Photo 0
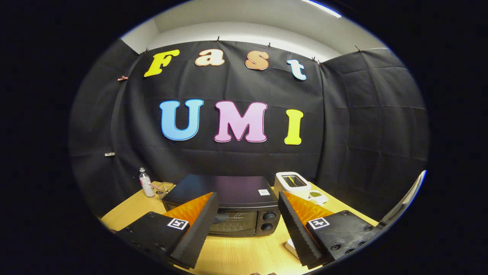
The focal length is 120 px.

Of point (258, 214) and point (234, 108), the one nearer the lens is point (258, 214).
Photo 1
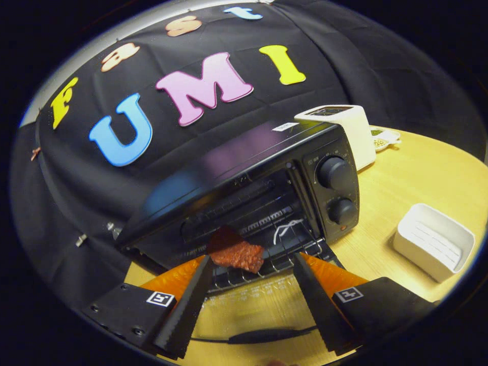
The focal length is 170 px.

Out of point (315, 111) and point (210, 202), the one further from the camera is point (315, 111).
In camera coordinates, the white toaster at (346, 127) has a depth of 0.27 m.
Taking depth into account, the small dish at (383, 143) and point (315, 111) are 0.22 m apart.
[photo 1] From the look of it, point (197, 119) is 0.64 m from the camera.
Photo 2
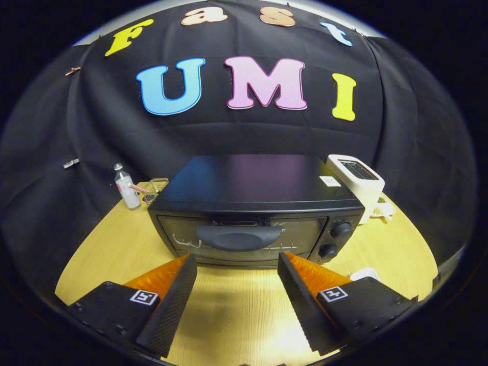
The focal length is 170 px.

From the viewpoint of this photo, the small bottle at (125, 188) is 0.46 m away.
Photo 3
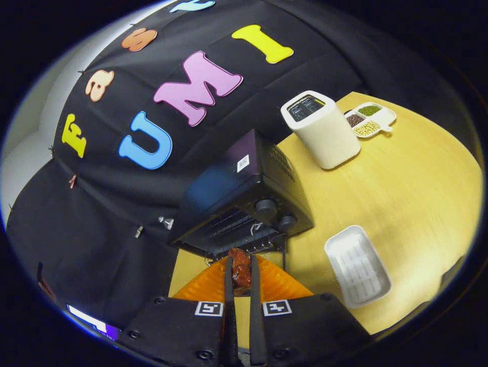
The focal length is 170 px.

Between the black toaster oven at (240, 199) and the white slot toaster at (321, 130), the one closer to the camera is the black toaster oven.
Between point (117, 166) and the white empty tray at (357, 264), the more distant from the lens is point (117, 166).
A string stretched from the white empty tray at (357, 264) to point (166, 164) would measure 0.95 m.
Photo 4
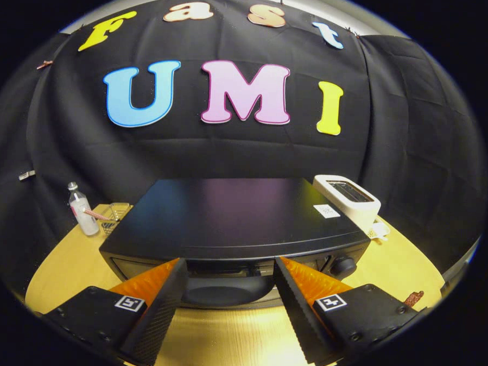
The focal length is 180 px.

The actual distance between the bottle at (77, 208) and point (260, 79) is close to 0.80 m.
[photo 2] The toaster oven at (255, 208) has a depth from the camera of 0.21 m.
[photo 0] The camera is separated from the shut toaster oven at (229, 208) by 0.25 m.
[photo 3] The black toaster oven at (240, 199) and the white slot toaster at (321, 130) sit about 0.23 m from each other.
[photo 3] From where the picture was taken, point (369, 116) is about 0.33 m away.
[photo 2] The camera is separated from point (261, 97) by 0.67 m.
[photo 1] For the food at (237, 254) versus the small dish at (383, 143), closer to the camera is the food.
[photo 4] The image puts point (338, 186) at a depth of 0.43 m.
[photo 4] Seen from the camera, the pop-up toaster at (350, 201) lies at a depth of 0.34 m.
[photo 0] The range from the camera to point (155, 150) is 0.69 m.
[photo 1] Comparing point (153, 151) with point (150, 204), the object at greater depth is point (153, 151).
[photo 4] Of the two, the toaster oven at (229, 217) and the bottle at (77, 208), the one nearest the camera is the toaster oven.
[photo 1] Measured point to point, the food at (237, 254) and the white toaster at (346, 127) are 0.32 m apart.
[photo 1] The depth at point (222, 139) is 0.69 m.
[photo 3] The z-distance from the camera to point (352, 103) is 0.45 m.
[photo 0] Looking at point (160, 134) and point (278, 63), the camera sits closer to point (160, 134).
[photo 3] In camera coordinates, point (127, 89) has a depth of 0.55 m.
